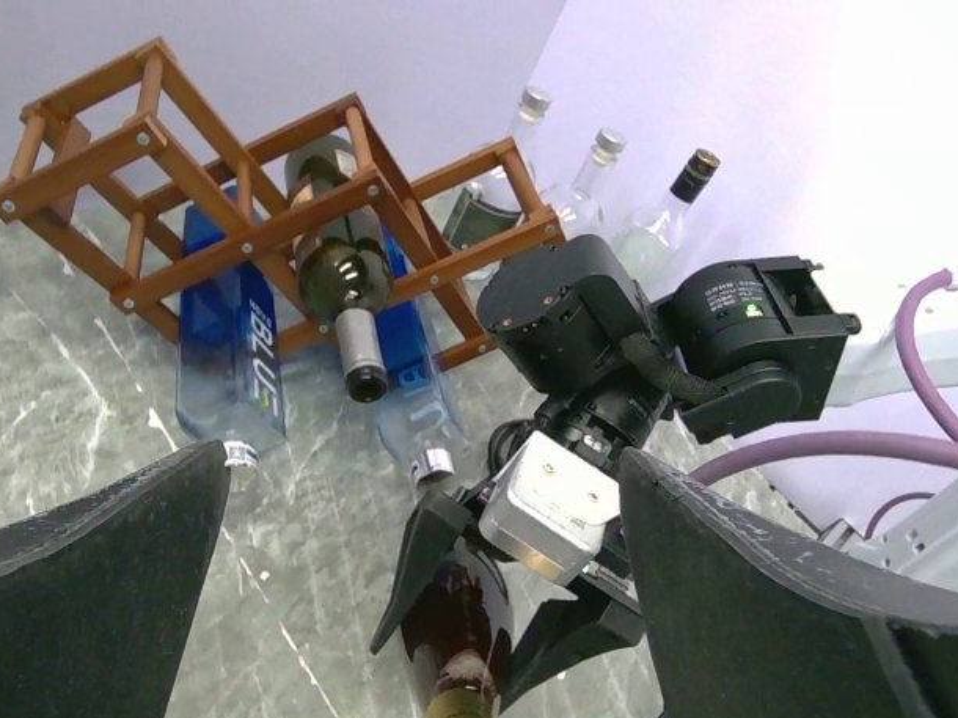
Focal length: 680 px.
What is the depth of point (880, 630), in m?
0.059
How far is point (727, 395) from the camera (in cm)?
32.1
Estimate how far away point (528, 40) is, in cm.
92.9
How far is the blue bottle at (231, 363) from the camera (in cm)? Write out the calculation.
True span ≈ 7.3 cm
Edge pixels: (179, 363), (278, 363)
Apparent span = 278 - 179 = 99 px
Depth = focal length × true span / apparent span = 680 × 7.3 / 99 = 50.1 cm
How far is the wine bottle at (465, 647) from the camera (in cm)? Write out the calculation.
True span ≈ 5.6 cm
Edge pixels: (404, 647), (511, 647)
Apparent span = 511 - 404 = 107 px
Depth = focal length × true span / apparent span = 680 × 5.6 / 107 = 35.6 cm
